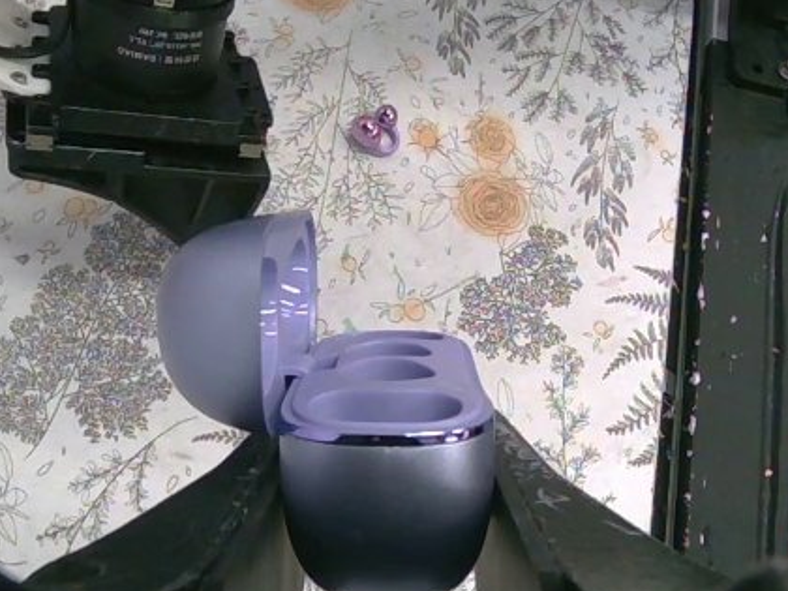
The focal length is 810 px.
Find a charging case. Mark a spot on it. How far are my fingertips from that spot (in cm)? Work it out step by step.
Where the fingertips would meet: at (389, 425), depth: about 14.9 cm
Charging case: at (366, 398), depth: about 10.2 cm
Ahead = object depth - fingertip depth = 10.2 - 14.9 = -4.7 cm
Right of the fingertips: about -0.2 cm
Down from the fingertips: about -0.9 cm
Total distance = sqrt(ahead^2 + right^2 + down^2) = sqrt((-4.7)^2 + (-0.2)^2 + (-0.9)^2) = 4.8 cm
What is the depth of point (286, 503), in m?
0.10
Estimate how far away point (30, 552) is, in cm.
36.8
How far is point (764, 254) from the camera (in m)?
0.47
